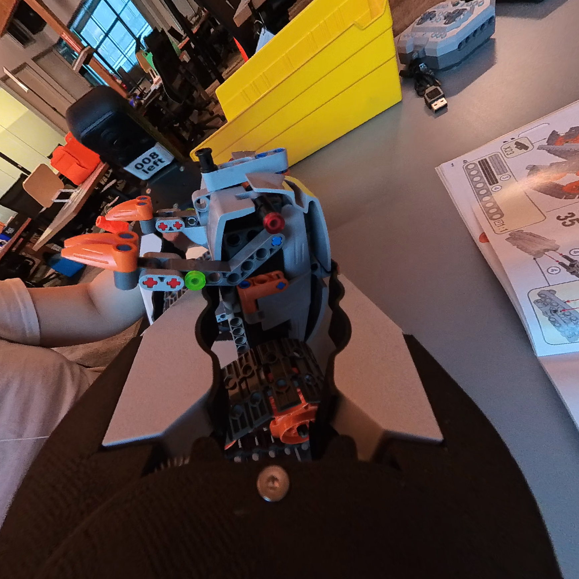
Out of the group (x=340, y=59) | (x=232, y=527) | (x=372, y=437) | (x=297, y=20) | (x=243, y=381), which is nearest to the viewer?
(x=232, y=527)

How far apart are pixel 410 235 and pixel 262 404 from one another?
19.0 cm

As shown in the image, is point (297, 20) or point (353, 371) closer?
point (353, 371)

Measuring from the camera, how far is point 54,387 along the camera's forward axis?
332 mm

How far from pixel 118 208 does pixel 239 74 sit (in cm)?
48.1

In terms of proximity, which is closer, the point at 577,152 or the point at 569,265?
the point at 569,265

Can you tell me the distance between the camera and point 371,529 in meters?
0.04

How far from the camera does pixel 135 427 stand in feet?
0.20

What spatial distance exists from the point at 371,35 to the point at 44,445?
1.301 feet

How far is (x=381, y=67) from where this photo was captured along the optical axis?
310mm

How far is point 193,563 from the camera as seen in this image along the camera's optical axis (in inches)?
1.54

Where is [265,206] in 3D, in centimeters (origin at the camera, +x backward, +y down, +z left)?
(-11.4, -3.5, 1.1)

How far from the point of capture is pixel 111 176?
2303 millimetres

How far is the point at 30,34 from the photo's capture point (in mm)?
4805

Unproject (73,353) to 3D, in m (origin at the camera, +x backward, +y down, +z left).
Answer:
(-1.197, 0.300, 1.009)

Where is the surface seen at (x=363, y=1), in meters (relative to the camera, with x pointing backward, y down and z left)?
(-0.405, -0.416, -0.106)

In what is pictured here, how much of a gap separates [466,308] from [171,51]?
165.67 inches

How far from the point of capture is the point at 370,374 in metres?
0.08

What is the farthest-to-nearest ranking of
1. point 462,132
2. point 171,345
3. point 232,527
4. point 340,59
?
point 340,59 > point 462,132 > point 171,345 > point 232,527

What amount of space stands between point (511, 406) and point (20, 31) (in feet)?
26.83

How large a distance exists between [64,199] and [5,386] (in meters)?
2.88

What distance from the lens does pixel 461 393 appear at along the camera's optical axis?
2.85 inches

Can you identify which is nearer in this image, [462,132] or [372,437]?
[372,437]
